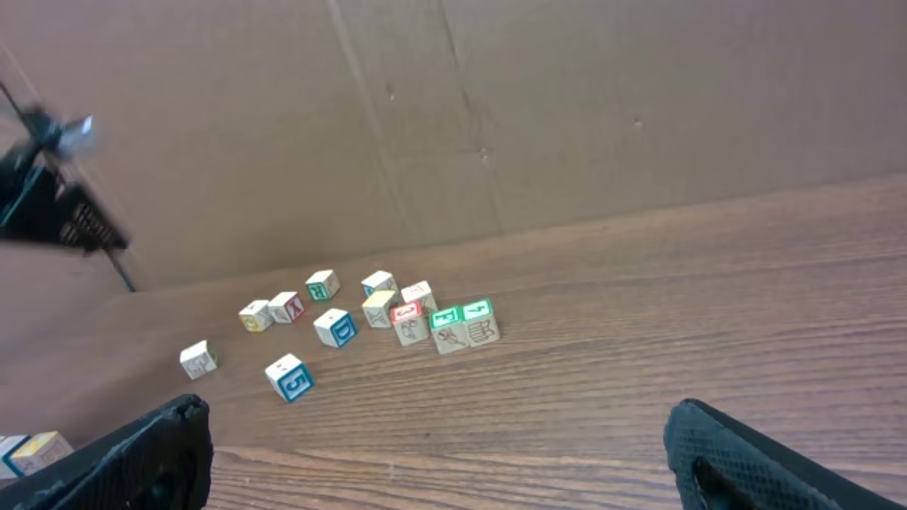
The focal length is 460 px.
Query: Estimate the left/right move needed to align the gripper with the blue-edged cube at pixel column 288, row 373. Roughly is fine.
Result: 16 cm to the left
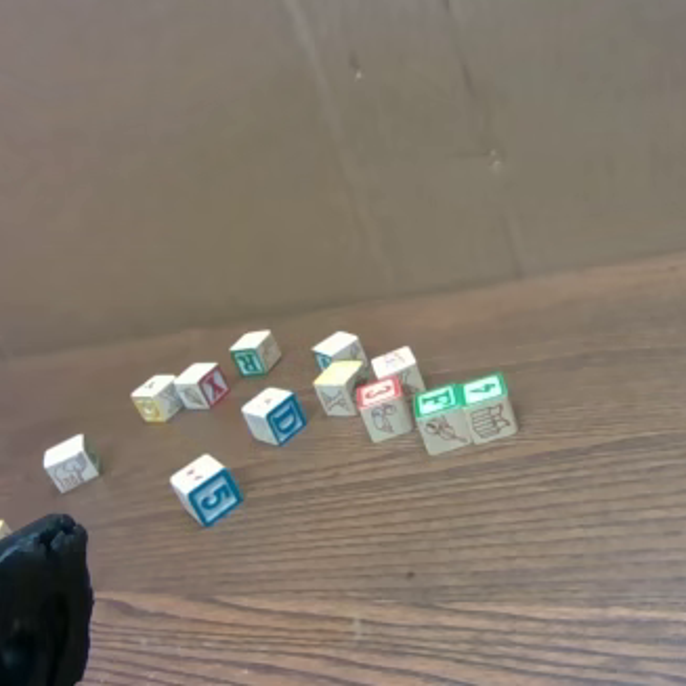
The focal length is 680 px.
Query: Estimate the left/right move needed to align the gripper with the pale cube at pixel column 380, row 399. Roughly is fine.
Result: 4 cm to the left
